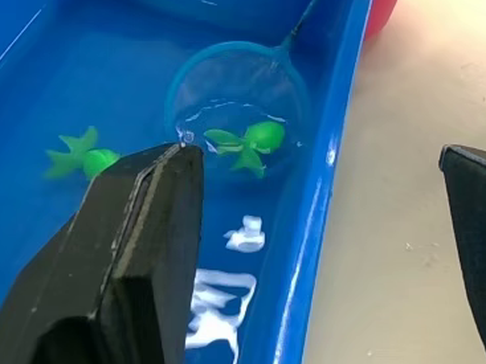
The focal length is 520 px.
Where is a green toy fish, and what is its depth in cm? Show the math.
Position in the image: (81, 156)
Edge pixels: (46, 151), (116, 153)
Size in pixels = √((116 - 46)² + (153 - 151)²) = 70 px
True size ≈ 3.2 cm
Distance = focal length · true size / size in pixels = 520 · 3.2 / 70 = 23.8 cm
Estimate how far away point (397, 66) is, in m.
0.372
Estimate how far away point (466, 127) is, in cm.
34.5
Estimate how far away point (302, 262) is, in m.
0.168
